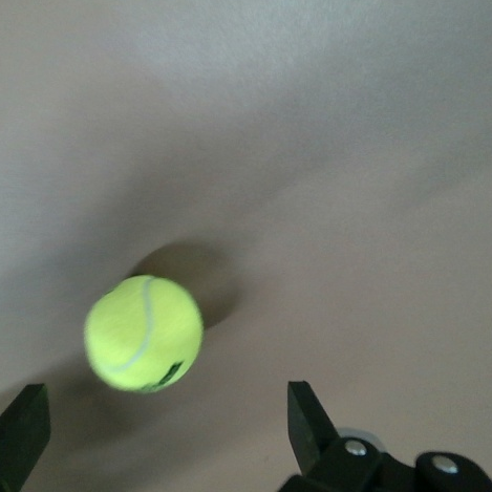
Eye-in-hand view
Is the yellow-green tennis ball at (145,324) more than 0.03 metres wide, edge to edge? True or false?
true
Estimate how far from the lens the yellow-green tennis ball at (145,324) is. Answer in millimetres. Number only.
219
